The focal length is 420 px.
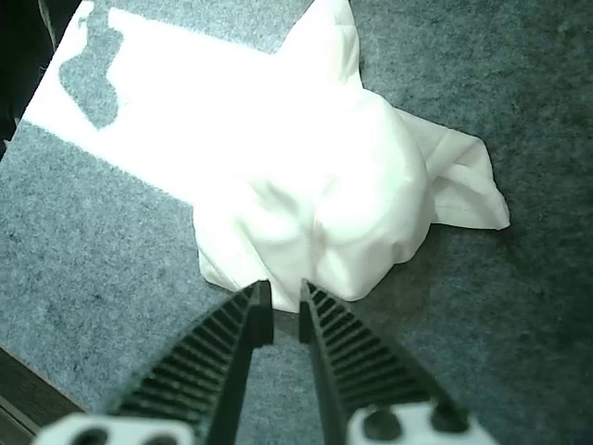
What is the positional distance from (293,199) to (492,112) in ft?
0.488

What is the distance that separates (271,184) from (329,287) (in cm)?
6.8

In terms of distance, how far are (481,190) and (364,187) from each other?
0.072 metres

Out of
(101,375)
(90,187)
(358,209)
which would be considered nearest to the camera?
(358,209)

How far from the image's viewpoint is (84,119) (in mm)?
368

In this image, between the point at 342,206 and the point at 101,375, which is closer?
the point at 342,206

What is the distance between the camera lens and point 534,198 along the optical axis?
0.259 m

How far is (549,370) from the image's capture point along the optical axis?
0.242 metres

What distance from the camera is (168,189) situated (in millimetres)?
333

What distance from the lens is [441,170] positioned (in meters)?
0.262

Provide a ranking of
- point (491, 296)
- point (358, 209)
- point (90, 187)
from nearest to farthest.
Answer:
point (358, 209) → point (491, 296) → point (90, 187)

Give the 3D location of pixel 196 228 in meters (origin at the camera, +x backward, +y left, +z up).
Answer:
(-0.304, 0.071, -0.004)

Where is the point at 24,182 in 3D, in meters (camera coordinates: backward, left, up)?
(-0.375, 0.241, 0.036)

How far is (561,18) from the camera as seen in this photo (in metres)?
0.272

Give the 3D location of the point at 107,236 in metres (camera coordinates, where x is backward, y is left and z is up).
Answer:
(-0.341, 0.152, -0.011)

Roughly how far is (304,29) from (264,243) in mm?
153

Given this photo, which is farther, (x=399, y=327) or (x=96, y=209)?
(x=96, y=209)

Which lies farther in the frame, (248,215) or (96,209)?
(96,209)

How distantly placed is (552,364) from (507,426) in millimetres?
44

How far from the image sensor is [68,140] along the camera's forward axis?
0.369 m

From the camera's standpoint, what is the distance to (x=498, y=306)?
0.835 ft

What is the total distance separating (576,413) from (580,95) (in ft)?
0.624

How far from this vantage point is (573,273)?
0.247 metres
